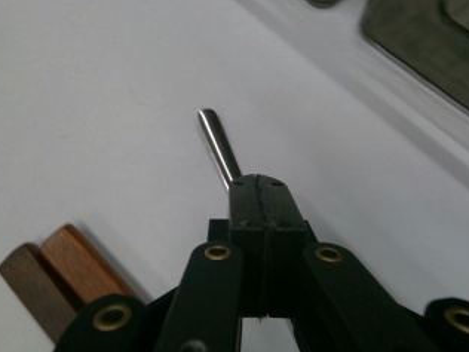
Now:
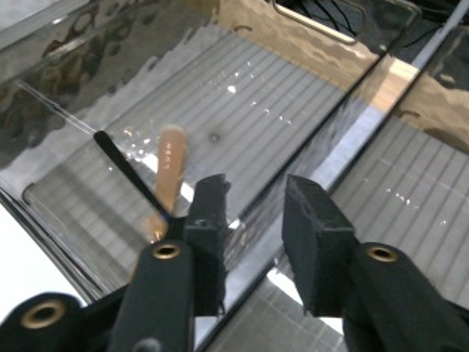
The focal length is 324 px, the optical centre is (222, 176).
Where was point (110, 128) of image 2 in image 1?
out of view
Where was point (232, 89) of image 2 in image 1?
out of view
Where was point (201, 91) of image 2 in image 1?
out of view
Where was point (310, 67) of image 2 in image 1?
out of view
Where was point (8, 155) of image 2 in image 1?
out of view
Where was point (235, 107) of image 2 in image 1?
out of view
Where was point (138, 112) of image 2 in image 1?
out of view
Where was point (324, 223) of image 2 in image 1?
on the gripper
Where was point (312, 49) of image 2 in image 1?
out of view
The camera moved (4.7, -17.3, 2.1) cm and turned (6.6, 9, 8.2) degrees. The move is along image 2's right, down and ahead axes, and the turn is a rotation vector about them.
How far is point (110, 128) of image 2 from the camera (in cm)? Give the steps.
Match in image 1: out of view, so can't triangulate
Estimated depth: about 25.8 cm
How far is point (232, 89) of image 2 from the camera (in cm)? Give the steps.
Match in image 1: out of view, so can't triangulate
Estimated depth: about 27.8 cm
